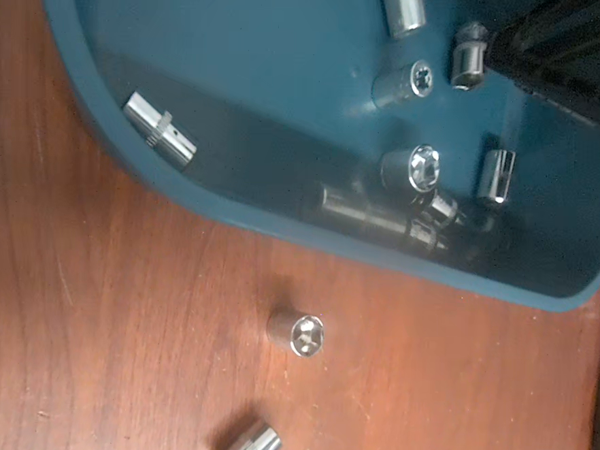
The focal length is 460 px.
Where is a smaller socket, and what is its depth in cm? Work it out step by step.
Location: (409, 82)
Edges: (372, 91), (433, 76)
Size in the image = √((433 - 372)² + (91 - 76)²) = 63 px
True size ≈ 2.7 cm
Depth = focal length · true size / size in the image = 460 · 2.7 / 63 = 19.7 cm
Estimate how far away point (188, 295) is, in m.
0.18
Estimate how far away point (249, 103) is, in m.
0.18
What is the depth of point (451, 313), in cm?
26.0
